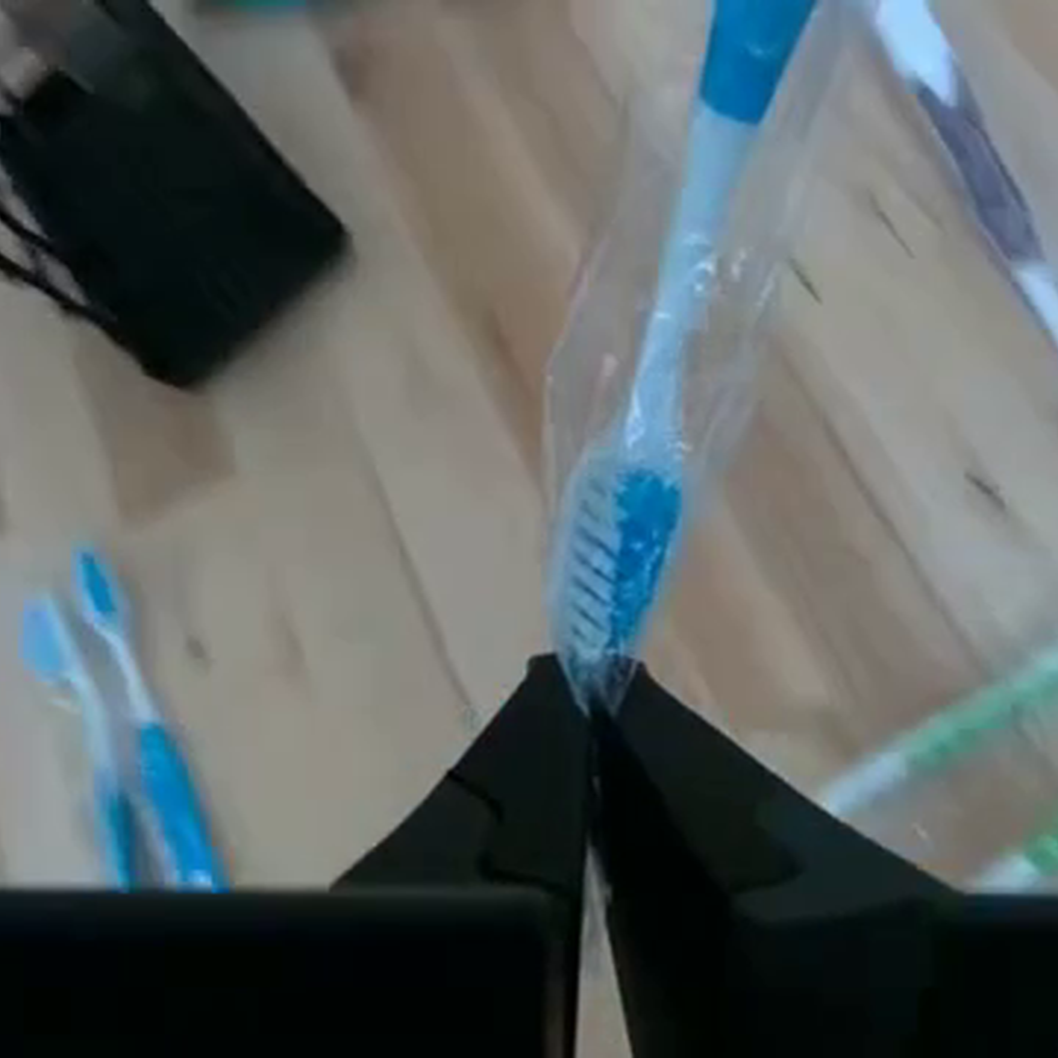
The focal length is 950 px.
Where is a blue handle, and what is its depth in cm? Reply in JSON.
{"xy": [739, 63], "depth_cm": 9.3}
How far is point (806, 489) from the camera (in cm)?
25.4
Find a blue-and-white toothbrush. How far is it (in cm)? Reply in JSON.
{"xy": [45, 645], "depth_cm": 30.7}
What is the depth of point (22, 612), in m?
0.329
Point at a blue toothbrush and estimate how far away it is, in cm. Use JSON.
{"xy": [621, 518], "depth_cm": 9.8}
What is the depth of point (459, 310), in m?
0.302
